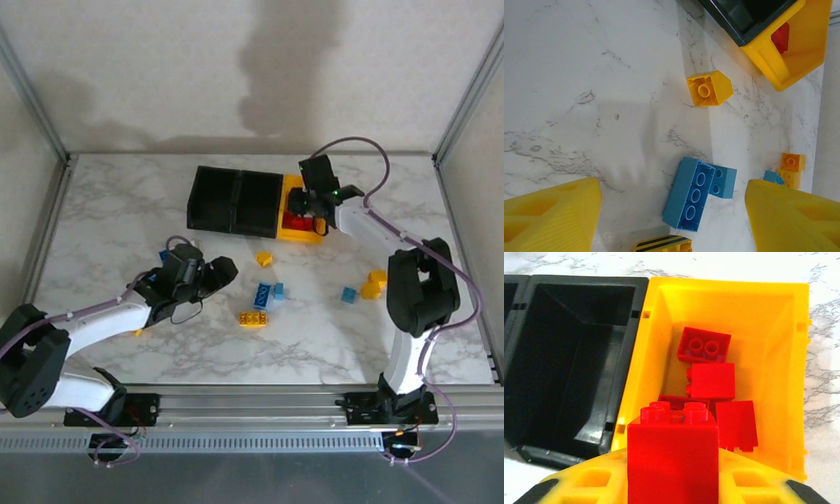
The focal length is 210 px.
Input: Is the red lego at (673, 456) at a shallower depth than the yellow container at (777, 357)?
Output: Yes.
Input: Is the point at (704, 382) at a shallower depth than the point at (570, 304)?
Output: Yes.
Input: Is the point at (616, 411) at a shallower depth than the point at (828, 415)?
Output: Yes.
